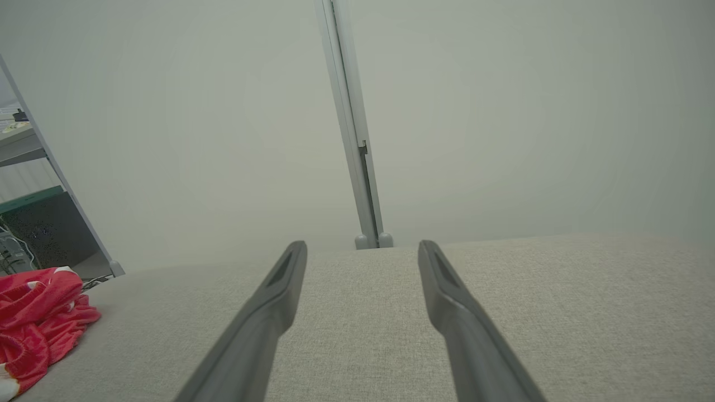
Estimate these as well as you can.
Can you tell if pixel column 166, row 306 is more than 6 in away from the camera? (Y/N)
Y
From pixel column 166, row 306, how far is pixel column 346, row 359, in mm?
308 mm
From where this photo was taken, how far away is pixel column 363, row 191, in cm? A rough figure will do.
77 cm
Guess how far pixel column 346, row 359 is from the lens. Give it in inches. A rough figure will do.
10 in
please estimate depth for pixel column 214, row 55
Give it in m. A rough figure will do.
0.68 m
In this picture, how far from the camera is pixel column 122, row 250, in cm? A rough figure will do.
100 cm
